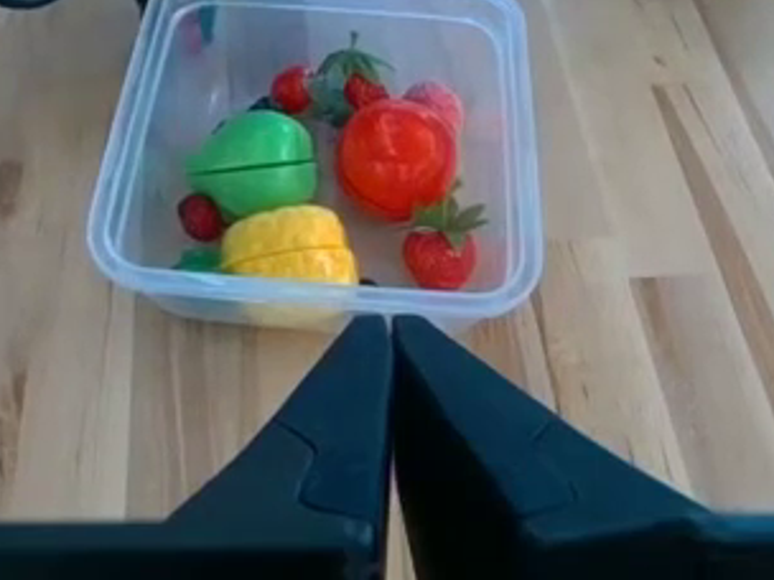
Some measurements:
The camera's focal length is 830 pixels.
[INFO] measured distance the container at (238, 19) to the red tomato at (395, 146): 4.1 in
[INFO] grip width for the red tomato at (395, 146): 2.0 in
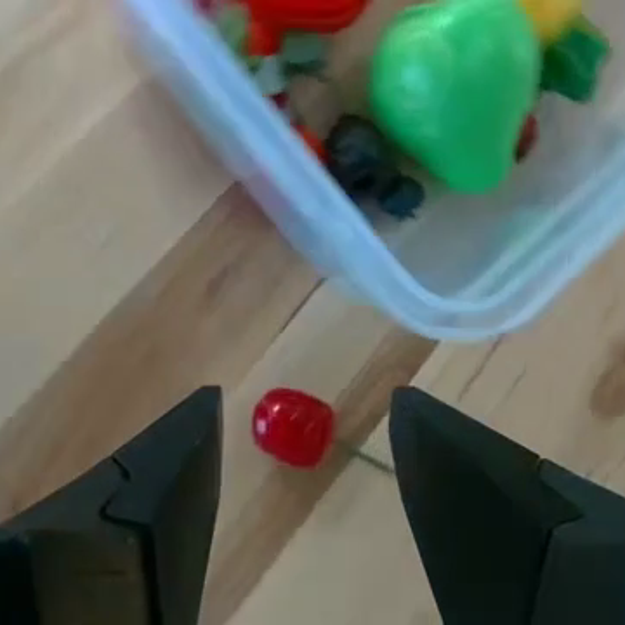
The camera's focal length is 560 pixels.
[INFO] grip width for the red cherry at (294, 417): 1.0 in
